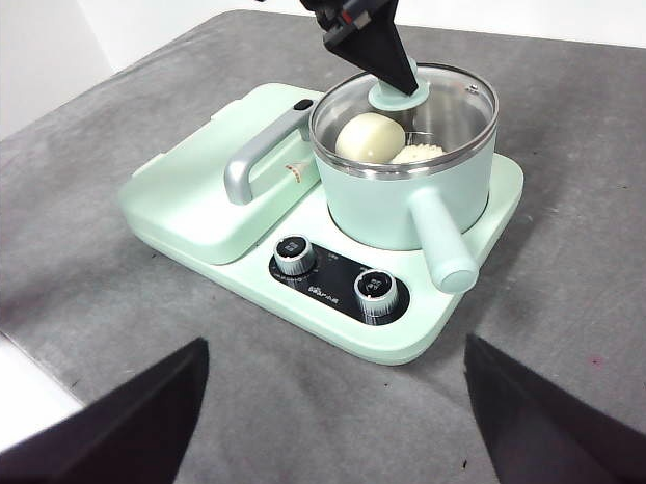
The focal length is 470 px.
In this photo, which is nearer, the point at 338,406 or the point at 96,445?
the point at 96,445

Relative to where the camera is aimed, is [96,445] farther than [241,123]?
No

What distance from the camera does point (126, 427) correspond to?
8.5cm

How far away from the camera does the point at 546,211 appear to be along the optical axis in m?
0.478

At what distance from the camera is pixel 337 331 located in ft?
1.184

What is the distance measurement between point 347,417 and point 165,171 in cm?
30.9

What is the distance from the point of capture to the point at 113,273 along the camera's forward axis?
533 millimetres

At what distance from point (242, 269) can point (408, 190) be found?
0.551 feet

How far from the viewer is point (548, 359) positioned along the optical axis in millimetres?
370

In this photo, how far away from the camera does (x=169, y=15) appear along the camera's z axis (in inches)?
47.70

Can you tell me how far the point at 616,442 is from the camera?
73 mm

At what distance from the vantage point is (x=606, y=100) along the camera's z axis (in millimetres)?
588

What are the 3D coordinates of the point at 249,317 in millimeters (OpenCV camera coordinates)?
(-71, 73, 454)

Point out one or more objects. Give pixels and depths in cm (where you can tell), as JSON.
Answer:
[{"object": "smooth bun", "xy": [370, 137], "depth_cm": 41.3}, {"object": "ridged bun", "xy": [420, 154]}, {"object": "steamer", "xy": [404, 199], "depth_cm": 35.9}]

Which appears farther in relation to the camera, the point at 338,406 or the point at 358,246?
the point at 358,246

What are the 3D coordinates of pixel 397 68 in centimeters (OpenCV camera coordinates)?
(5.6, -13.2, 35.3)

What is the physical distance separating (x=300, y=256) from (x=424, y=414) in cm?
15.9

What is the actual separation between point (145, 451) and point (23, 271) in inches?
22.44
